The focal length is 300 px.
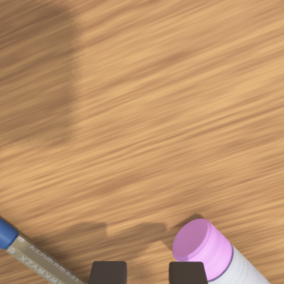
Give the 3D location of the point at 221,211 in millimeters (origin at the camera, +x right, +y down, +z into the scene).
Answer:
(29, 25, 111)

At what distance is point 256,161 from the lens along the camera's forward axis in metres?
0.103

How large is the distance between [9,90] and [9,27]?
0.019m

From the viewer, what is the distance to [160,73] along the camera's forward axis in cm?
9.4

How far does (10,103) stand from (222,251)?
85 millimetres

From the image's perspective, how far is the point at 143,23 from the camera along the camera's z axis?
89mm

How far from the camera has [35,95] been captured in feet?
0.322

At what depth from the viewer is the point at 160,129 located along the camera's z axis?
3.96 inches

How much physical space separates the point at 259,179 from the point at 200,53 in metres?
0.048

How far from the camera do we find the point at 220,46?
0.297 ft

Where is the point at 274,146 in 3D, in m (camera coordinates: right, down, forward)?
(0.044, 0.002, 0.101)

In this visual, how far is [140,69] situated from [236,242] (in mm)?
74

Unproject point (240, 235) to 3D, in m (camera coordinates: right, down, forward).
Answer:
(0.037, 0.035, 0.114)

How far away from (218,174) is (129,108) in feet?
0.127

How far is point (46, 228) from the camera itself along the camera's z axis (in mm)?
117

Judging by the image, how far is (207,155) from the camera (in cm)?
10.3

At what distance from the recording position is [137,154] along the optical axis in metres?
0.104
